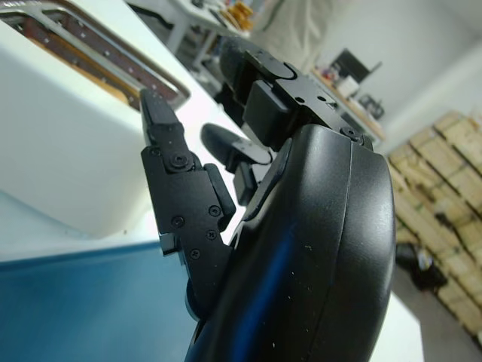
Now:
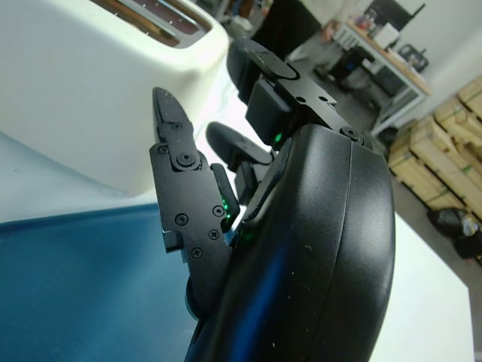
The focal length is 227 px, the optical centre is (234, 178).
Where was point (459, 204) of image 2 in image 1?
[414, 239]
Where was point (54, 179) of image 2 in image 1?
[20, 221]
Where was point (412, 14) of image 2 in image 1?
[370, 70]
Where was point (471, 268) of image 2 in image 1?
[427, 300]
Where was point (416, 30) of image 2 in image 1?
[373, 83]
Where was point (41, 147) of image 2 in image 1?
[11, 189]
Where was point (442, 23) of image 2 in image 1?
[396, 79]
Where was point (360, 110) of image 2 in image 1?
hidden
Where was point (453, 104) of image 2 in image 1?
[405, 149]
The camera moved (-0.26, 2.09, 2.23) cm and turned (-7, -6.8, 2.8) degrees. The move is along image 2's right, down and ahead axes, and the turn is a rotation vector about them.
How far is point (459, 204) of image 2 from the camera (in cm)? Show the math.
Same point in image 1: (414, 239)
Lens distortion: small
Without the rotation = (414, 239) rotated by (7, 6.8, -2.8) degrees = (460, 205)
Disparity in x = 460 - 459 = 1 px, too small to triangulate
Depth by eye ≈ 263.3 cm
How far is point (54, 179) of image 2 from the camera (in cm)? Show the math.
Same point in image 1: (20, 221)
Lens distortion: small
Without the rotation = (20, 221) rotated by (7, 6.8, -2.8) degrees = (70, 199)
Disparity in y = 199 - 179 = 20 px
Pixels from centre = 199 - 178 = 21 px
Depth = (focal length · move down - pixels from centre · move ahead) / disparity = (227 · 2.09 - 21 · 2.23) / 20 = (474.43 - 46.83) / 20 = 427.6 / 20 = 21.4 cm
